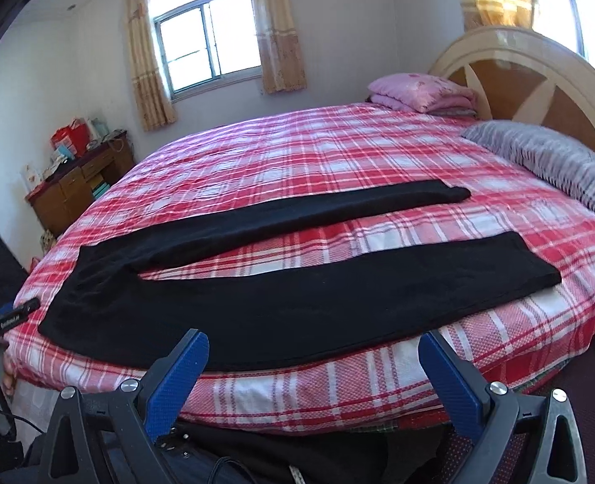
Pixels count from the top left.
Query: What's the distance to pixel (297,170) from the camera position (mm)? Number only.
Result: 604
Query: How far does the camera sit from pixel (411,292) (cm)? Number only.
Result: 24.3
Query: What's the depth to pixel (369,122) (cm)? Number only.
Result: 94.4
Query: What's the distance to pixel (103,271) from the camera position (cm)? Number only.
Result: 40.7
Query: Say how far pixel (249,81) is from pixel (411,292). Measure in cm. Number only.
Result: 240.5
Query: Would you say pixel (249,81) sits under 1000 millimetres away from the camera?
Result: No
